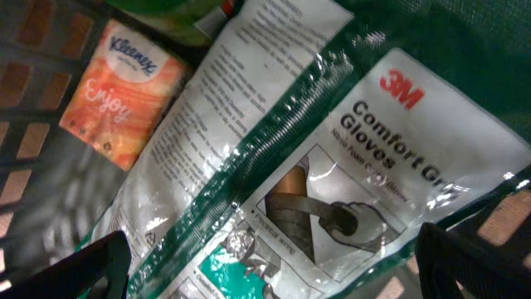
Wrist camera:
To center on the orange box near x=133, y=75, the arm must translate left.
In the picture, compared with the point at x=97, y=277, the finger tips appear higher.
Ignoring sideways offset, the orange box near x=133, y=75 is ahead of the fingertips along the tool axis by 82 millimeters.
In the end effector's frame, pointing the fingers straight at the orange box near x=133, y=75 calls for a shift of 73 millimeters to the left and 43 millimeters up.
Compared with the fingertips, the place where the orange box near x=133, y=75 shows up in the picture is higher.
